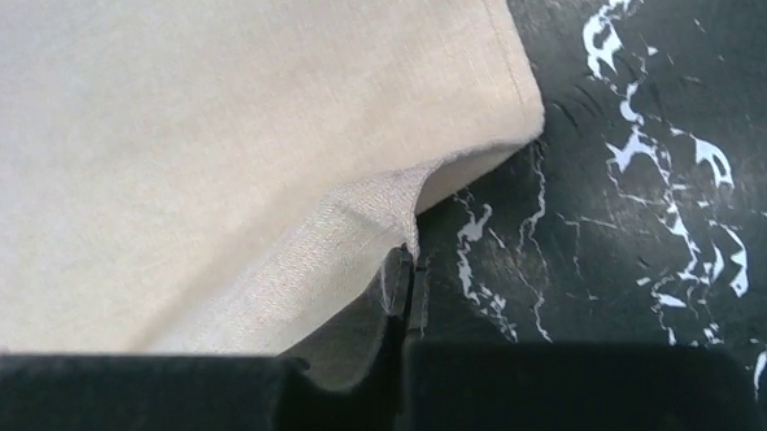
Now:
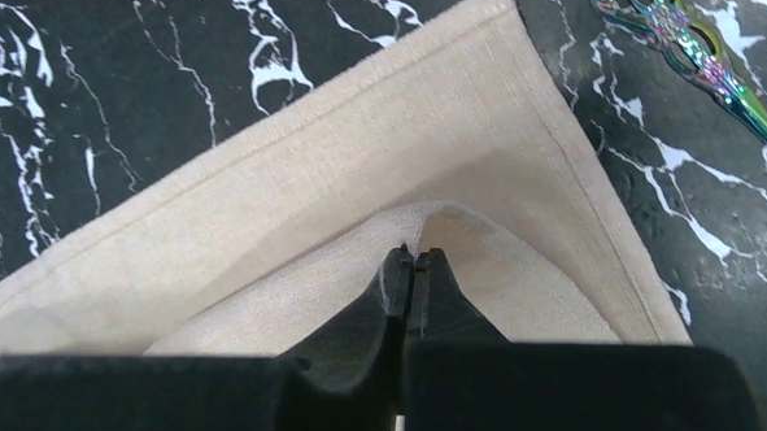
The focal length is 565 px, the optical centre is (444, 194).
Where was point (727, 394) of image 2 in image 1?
on the gripper
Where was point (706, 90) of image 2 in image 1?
out of view
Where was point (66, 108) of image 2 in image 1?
out of view
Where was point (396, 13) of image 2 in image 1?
out of view
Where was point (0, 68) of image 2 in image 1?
out of view
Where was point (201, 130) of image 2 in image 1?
out of view
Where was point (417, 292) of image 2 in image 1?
on the gripper
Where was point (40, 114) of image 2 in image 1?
out of view
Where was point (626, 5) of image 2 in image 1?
out of view
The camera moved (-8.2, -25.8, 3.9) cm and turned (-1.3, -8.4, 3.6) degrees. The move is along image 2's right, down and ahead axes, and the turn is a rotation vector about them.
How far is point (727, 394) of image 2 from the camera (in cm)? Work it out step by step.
In image 1: it moves with the camera, so can't triangulate
Depth by eye ~ 3.2 cm
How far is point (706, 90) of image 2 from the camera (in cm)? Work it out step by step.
In image 1: out of view, so can't triangulate
Depth by eye ~ 17.7 cm
